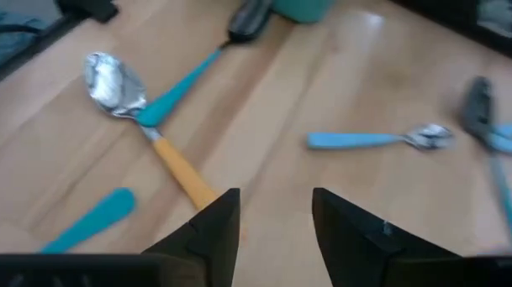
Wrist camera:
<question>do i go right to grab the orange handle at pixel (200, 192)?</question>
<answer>no</answer>
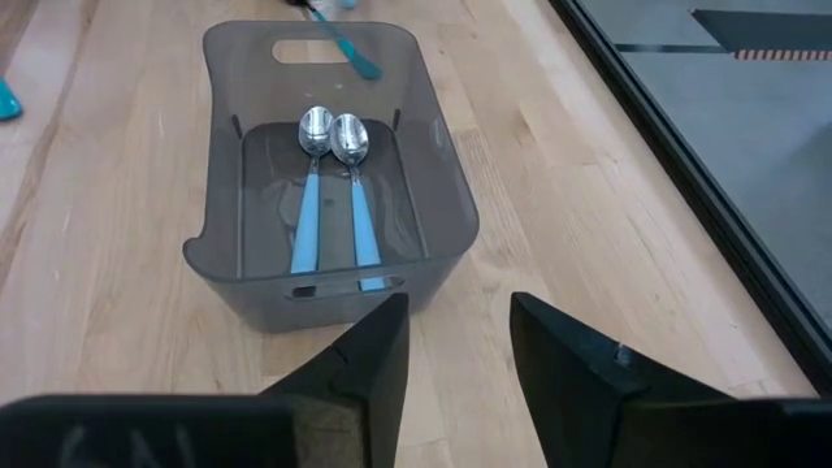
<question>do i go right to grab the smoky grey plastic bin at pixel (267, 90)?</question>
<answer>no</answer>
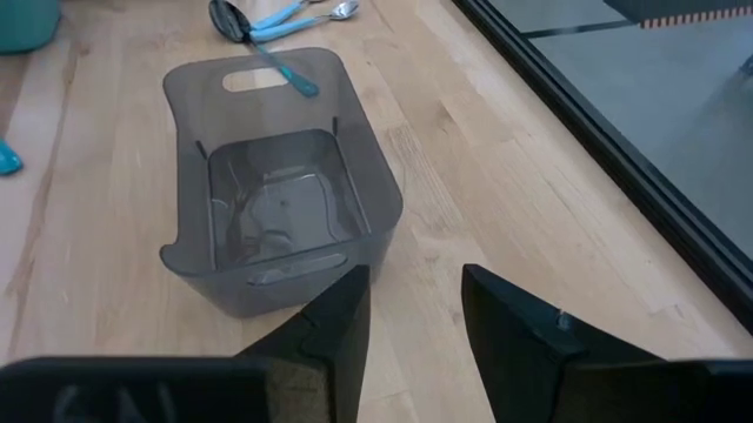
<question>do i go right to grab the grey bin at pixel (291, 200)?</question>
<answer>no</answer>
